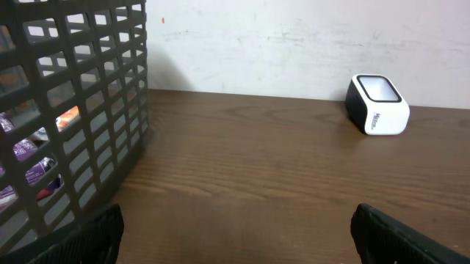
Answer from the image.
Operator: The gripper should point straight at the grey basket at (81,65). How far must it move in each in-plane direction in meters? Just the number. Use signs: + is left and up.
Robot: (+0.13, +0.04)
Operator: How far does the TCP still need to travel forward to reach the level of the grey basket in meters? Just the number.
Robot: 0.13
